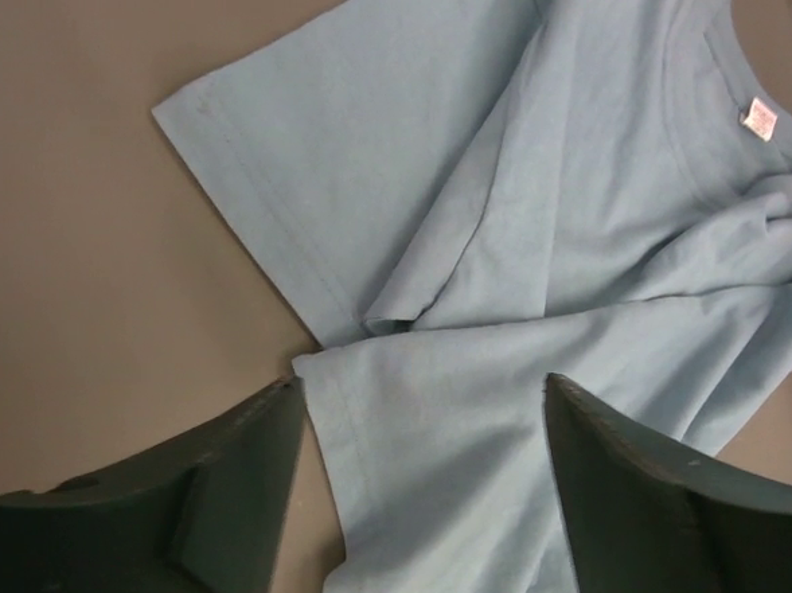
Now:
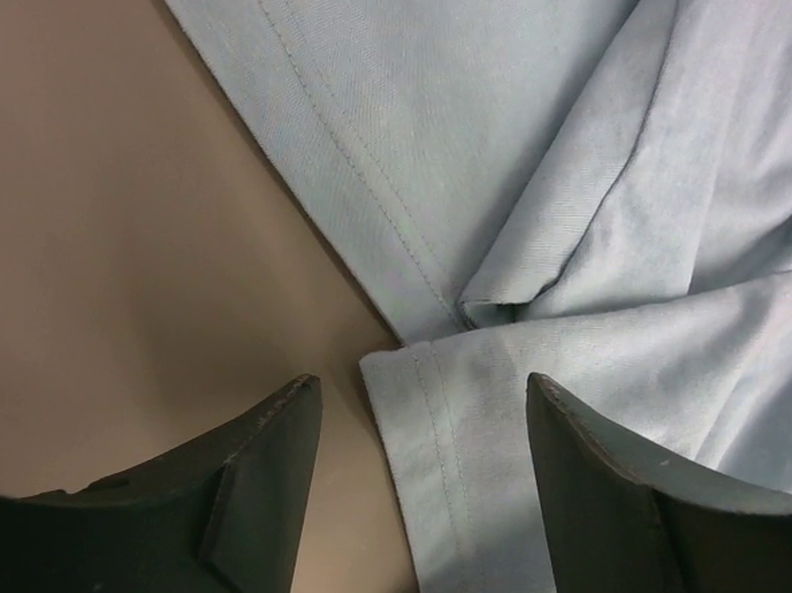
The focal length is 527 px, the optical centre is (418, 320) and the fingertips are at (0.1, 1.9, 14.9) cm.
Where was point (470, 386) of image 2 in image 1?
[371, 378]
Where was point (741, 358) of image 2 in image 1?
[580, 362]
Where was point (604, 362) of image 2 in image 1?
[470, 362]
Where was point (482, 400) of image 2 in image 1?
[380, 388]
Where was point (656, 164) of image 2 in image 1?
[502, 225]
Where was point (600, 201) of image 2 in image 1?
[462, 250]
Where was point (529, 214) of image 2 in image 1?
[410, 259]
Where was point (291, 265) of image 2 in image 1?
[244, 296]
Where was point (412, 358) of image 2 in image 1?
[329, 358]
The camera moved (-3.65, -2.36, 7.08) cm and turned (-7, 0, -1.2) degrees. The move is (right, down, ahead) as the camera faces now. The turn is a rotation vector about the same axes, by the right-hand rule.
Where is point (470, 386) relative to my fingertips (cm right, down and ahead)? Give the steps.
Same point in image 1: (371, 378)
Lens distortion: small
Corrected for the turn = (371, 378) rotated by (7, 0, 1.2) degrees = (371, 312)
Disparity in x = 371 - 470 = -99 px
Pixels from centre = 371 - 418 = -47 px
Depth = (focal length * move right - pixels from centre * move ahead) / disparity = (527 * (-3.65) - (-47) * 7.08) / (-99) = (-1923.55 - (-332.76)) / (-99) = -1590.79 / (-99) = 16.1 cm
Right of the camera = (x - centre x) * depth / focal length = (470 - 418) * 16.1 / 527 = 1.6 cm
Down from the camera = (y - centre y) * depth / focal length = (386 - 320) * 16.1 / 527 = 2.0 cm
Offset = (right, down, depth) - fingertips = (1.6, 2.0, 16.1) - (0.1, 1.9, 14.9) = (1.5, 0.1, 1.2) cm
Would the fingertips close on that exact spot? maybe
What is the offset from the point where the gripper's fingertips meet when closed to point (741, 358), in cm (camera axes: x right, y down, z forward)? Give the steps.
Same point in image 1: (580, 362)
Lens distortion: small
Corrected for the turn = (580, 362) rotated by (7, 0, 1.2) degrees = (579, 301)
Disparity in x = 579 - 741 = -162 px
Pixels from centre = 579 - 418 = 161 px
Depth = (focal length * move right - pixels from centre * move ahead) / disparity = (527 * (-3.65) - 161 * 7.08) / (-162) = (-1923.55 - 1139.88) / (-162) = -3063.43 / (-162) = 18.9 cm
Right of the camera = (x - centre x) * depth / focal length = (741 - 418) * 18.9 / 527 = 11.6 cm
Down from the camera = (y - centre y) * depth / focal length = (358 - 320) * 18.9 / 527 = 1.4 cm
Offset = (right, down, depth) - fingertips = (11.6, 1.4, 18.9) - (0.1, 1.9, 14.9) = (11.5, -0.5, 4.0) cm
Would the fingertips close on that exact spot? no
